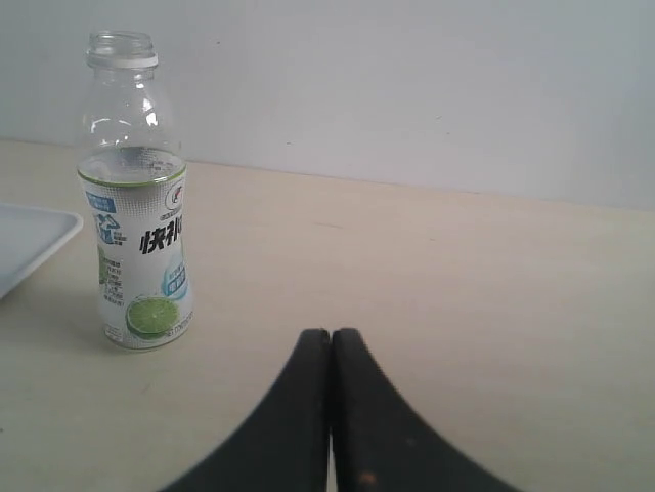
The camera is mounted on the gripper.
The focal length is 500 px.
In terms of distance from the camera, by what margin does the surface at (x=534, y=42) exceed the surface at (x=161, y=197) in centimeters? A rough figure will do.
approx. 26 cm
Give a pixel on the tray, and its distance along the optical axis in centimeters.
(x=31, y=241), 51 cm
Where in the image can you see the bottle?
(x=134, y=205)
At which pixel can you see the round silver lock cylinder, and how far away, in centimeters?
no round silver lock cylinder visible
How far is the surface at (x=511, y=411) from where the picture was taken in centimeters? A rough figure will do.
approx. 36 cm
